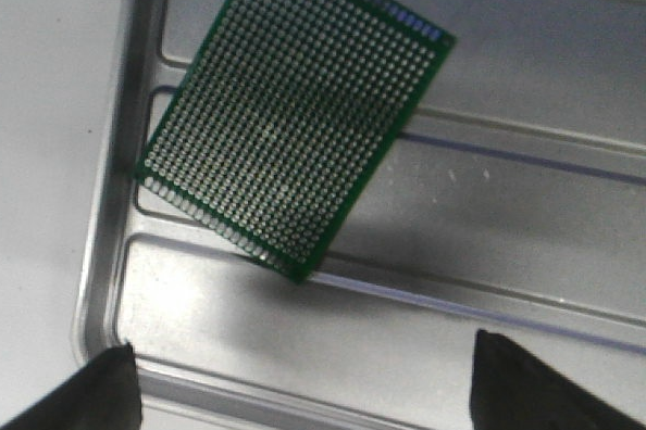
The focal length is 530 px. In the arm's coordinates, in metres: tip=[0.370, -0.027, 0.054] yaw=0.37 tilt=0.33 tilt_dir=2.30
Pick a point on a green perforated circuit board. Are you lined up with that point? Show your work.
Green perforated circuit board: pixel (306, 78)
Spot straight below the gripper: (324, 333)
Error right in the image ~ -0.003 m
Error up in the image ~ 0.074 m
Image right, in the arm's axes = (cos(yaw), sin(yaw)) = (cos(0.37), sin(0.37)) = (0.932, 0.362)
Image up, in the arm's axes = (-sin(yaw), cos(yaw)) = (-0.362, 0.932)
Move = error right * image right + error up * image up = -0.003 * (0.932, 0.362) + 0.074 * (-0.362, 0.932) = (-0.030, 0.068) m
Target = tip + move = (0.370, -0.027) + (-0.030, 0.068) = (0.340, 0.041) m
Distance to move = sqrt((-0.030)**2 + 0.068**2) = 0.074 m
Lined up (within 0.02 m)? 0.074 >= 0.02, so no
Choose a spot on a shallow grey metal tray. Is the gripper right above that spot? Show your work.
Shallow grey metal tray: pixel (499, 219)
Spot straight below the gripper: (324, 333)
Error right in the image ~ 0.050 m
Error up in the image ~ 0.033 m
Image right, in the arm's axes = (cos(yaw), sin(yaw)) = (cos(0.37), sin(0.37)) = (0.932, 0.362)
Image up, in the arm's axes = (-sin(yaw), cos(yaw)) = (-0.362, 0.932)
Move = error right * image right + error up * image up = 0.050 * (0.932, 0.362) + 0.033 * (-0.362, 0.932) = (0.035, 0.049) m
Target = tip + move = (0.370, -0.027) + (0.035, 0.049) = (0.405, 0.022) m
Distance to move = sqrt(0.035**2 + 0.049**2) = 0.060 m
Lined up (within 0.02 m)? 0.060 >= 0.02, so no
